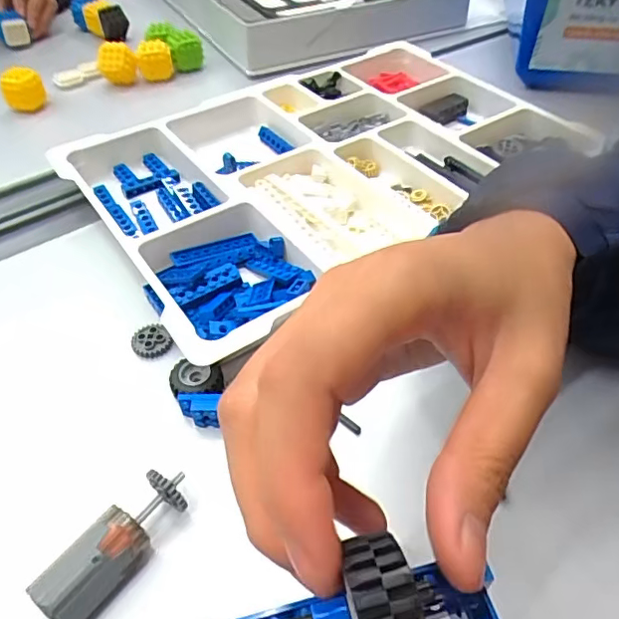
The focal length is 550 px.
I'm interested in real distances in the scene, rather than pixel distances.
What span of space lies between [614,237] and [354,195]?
0.23 meters

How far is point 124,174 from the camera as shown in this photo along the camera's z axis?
0.46m

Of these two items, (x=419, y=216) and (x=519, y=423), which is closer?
(x=519, y=423)

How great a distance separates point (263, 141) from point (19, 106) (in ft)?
0.83

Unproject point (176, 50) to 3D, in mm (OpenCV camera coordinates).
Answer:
(-143, -279, 598)

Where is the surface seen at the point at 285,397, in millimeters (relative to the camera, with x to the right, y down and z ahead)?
(-5, 19, 121)

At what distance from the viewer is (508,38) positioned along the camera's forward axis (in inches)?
25.67

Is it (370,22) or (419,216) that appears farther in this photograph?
(370,22)

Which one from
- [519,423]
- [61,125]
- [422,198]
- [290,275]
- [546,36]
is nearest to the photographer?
[519,423]

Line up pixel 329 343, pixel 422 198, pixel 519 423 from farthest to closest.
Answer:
pixel 422 198 → pixel 519 423 → pixel 329 343

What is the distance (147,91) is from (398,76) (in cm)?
26.1

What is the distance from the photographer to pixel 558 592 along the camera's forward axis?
24.2 centimetres

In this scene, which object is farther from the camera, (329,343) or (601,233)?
(601,233)

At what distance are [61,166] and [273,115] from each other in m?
0.18

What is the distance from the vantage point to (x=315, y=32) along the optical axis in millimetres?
593

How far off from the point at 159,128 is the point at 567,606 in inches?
17.10

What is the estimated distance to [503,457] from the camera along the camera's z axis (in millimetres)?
143

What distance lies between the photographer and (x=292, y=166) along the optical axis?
0.44 m

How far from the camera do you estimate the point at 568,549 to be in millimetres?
254

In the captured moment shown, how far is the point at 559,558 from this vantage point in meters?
0.25

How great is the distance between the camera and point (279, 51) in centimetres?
60.6

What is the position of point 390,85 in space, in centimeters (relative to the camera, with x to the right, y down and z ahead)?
(8.2, -22.8, 56.3)

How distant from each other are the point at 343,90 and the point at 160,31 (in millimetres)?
234
